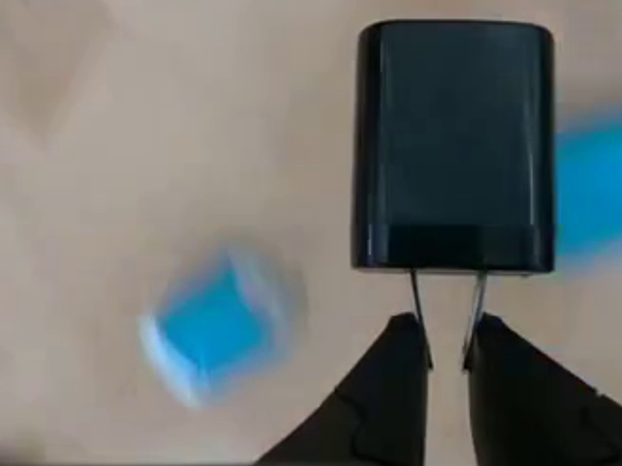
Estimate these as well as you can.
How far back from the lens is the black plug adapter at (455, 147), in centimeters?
8.8

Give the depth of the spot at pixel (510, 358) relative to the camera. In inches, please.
3.3

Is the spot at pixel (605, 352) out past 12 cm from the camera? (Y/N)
Y

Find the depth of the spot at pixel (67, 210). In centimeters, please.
20.4

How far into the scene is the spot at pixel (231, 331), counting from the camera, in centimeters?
18.5

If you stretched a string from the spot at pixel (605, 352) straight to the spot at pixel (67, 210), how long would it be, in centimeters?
18.2

